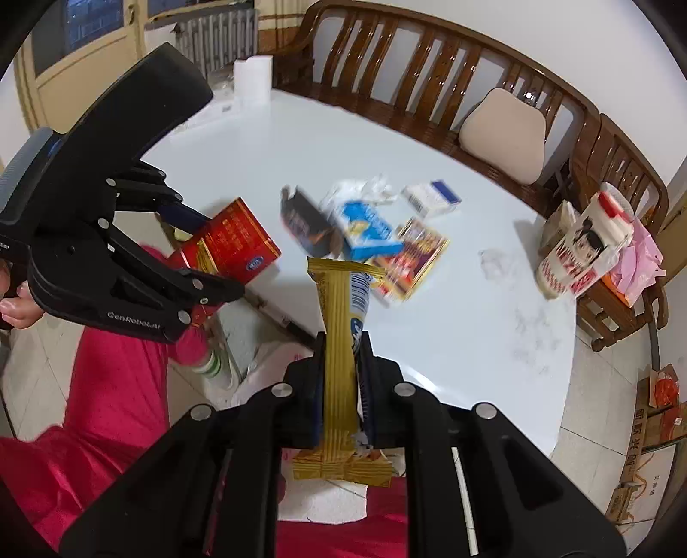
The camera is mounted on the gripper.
Q: Measure how much further back the paper roll at (253, 81) is relative to the gold snack wrapper at (337, 343).
A: Along the optical axis, the paper roll at (253, 81) is offset behind the gold snack wrapper at (337, 343) by 38.2 cm.
Q: Quick one: depth of the spot at pixel (466, 453)?
A: In this image, the depth of the spot at pixel (466, 453) is roughly 5.8 cm.
Q: What's the z-distance of the spot at pixel (439, 205) from the camera?
A: The estimated depth of the spot at pixel (439, 205) from the camera is 37.8 cm.
